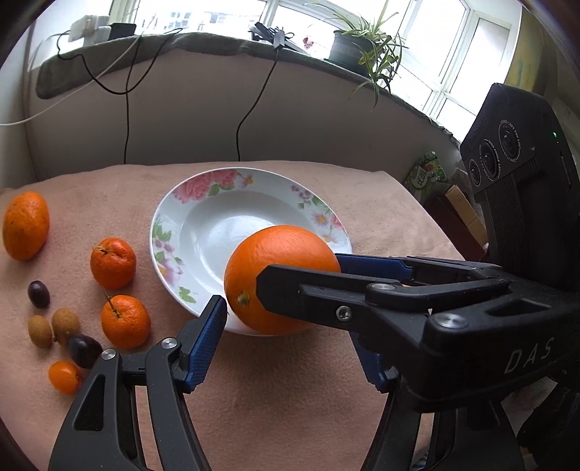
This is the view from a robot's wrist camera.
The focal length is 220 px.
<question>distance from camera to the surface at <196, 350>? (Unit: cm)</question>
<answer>It's 7.0 cm away.</answer>
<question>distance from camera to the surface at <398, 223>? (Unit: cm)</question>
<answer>It's 33.0 cm away.</answer>
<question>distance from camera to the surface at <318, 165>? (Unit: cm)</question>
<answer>It's 37.9 cm away.</answer>
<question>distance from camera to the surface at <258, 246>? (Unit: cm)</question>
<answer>It's 10.4 cm away.</answer>
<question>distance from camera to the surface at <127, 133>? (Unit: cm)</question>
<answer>It's 30.0 cm away.</answer>
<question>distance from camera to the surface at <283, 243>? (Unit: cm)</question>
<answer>It's 10.4 cm away.</answer>
